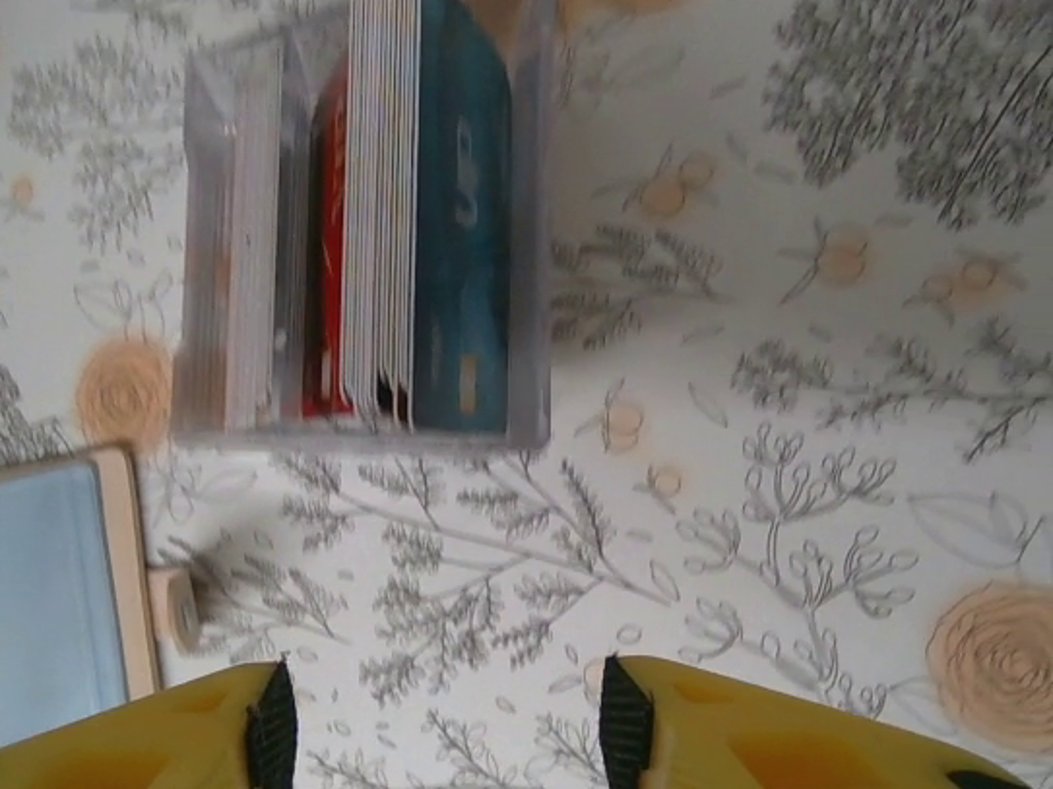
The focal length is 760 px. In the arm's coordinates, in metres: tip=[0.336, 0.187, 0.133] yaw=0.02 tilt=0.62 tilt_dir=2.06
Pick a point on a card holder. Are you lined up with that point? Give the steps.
Card holder: pixel (367, 134)
Where the gripper would land if lowered straight down: (579, 577)
Offset right in the image ~ -0.024 m
Offset up in the image ~ 0.092 m
Image right, in the arm's axes = (cos(yaw), sin(yaw)) = (cos(0.02), sin(0.02)) = (1.000, 0.020)
Image up, in the arm's axes = (-sin(yaw), cos(yaw)) = (-0.020, 1.000)
Move = offset right * image right + offset up * image up = -0.024 * (1.000, 0.020) + 0.092 * (-0.020, 1.000) = (-0.026, 0.092) m
New position = tip + move = (0.336, 0.187) + (-0.026, 0.092) = (0.310, 0.279) m
Length of the move = sqrt((-0.026)**2 + 0.092**2) = 0.096 m
Lined up (within 0.02 m)? 0.096 >= 0.02, so no
